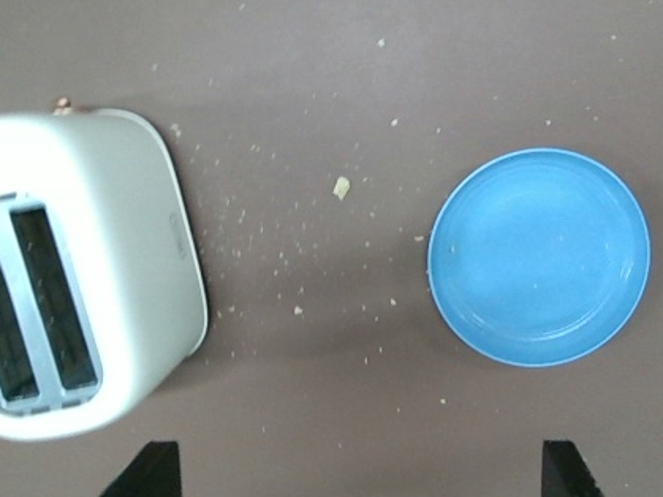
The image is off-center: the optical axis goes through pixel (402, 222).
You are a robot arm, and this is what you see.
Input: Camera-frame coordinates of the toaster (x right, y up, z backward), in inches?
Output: (-9.6, -0.6, -16.7)
